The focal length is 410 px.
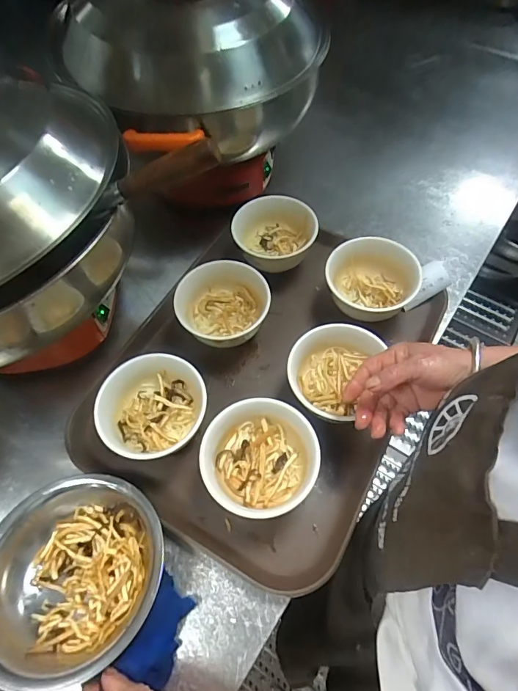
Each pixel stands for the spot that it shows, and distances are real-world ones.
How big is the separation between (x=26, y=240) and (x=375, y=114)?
0.774 metres

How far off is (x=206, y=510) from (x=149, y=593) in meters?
0.113

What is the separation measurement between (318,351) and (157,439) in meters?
0.235

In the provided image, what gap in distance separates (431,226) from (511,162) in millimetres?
282

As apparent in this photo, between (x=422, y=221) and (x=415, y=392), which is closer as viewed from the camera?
(x=415, y=392)

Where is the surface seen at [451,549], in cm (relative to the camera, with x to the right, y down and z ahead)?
(10.9, 11.5, 23.1)

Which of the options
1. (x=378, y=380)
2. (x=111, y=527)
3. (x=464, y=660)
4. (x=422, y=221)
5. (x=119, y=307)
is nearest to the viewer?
(x=464, y=660)

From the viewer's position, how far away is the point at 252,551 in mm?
464

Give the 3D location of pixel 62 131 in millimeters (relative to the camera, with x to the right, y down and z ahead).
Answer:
(-226, -246, 472)

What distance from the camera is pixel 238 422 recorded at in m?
0.489

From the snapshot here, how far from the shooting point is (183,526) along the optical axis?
47.7cm

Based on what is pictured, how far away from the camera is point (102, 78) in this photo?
0.529 meters

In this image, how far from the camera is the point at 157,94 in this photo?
54.3 centimetres

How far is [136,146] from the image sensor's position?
1.629 feet

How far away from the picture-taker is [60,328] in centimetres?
48.9

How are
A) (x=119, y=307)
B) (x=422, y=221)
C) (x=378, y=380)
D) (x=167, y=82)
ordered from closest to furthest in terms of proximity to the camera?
1. (x=378, y=380)
2. (x=167, y=82)
3. (x=119, y=307)
4. (x=422, y=221)

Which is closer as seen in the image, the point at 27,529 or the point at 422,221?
the point at 27,529

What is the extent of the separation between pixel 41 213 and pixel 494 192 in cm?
80.6

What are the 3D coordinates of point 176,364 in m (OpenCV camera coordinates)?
(-0.104, 0.025, 0.516)

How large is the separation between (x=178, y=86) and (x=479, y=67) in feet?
2.710

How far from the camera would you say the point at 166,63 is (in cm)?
49.7

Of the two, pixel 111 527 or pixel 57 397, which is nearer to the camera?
pixel 111 527

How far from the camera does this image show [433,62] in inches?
39.00
